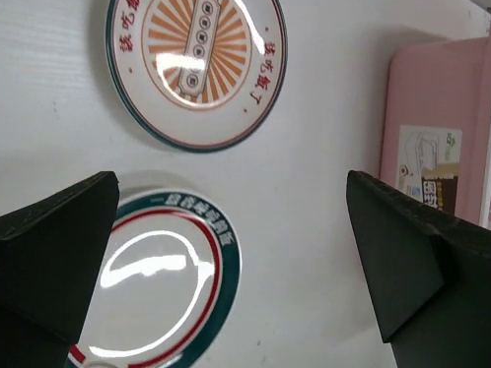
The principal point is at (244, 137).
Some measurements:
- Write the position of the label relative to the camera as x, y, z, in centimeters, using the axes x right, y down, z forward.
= (23.1, 2.9, 47.9)
